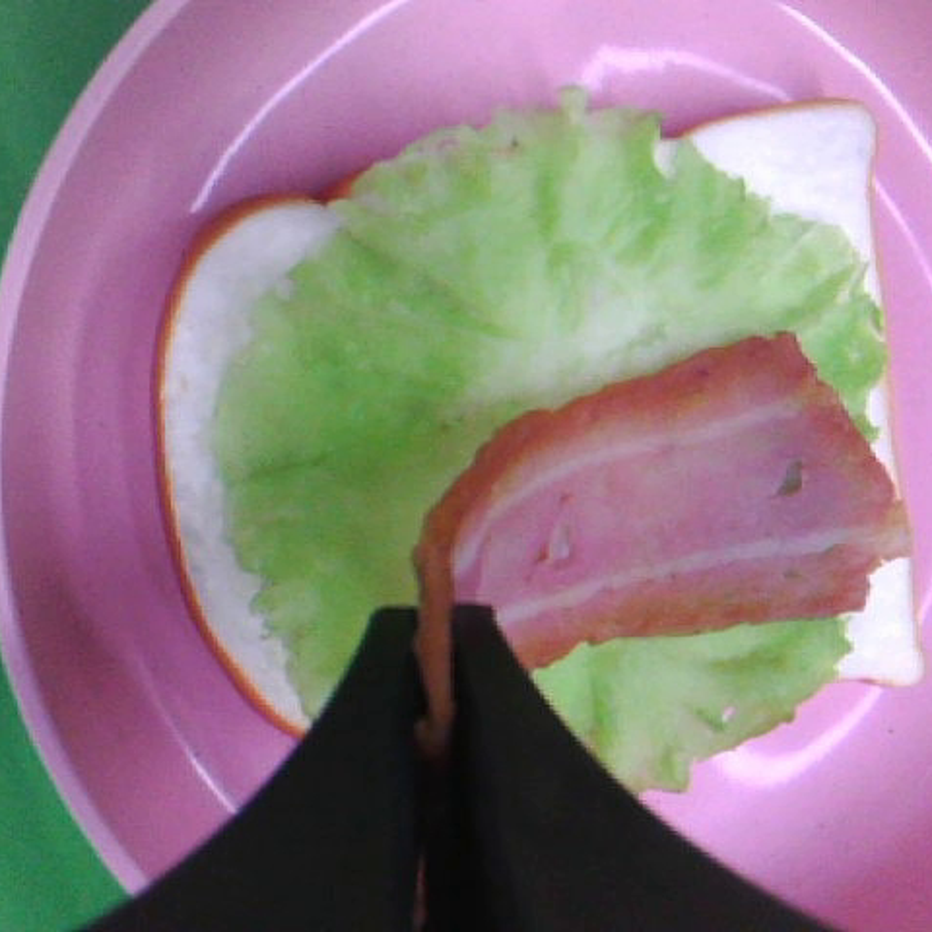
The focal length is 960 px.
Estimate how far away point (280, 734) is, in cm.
16.5
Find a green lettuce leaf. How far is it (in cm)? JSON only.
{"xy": [449, 331], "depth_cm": 15.4}
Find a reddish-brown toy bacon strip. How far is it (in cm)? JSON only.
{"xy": [682, 503], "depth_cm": 15.3}
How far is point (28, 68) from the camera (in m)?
0.165
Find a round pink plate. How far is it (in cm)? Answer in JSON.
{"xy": [63, 387], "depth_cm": 14.7}
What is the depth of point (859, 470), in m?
0.161
